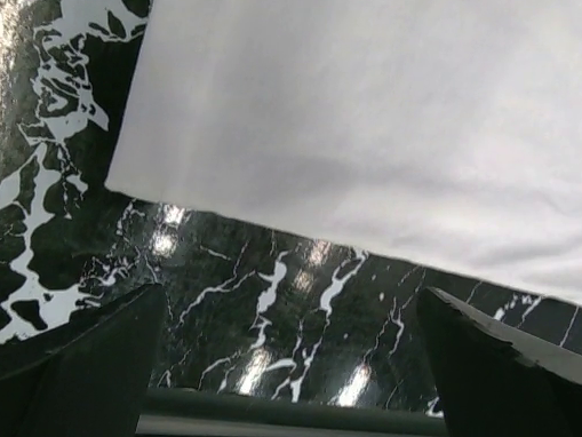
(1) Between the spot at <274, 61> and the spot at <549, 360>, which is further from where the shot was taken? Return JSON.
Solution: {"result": "spot at <274, 61>"}
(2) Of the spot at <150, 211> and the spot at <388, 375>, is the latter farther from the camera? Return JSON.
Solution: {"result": true}
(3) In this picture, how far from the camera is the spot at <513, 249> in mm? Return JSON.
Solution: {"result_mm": 246}
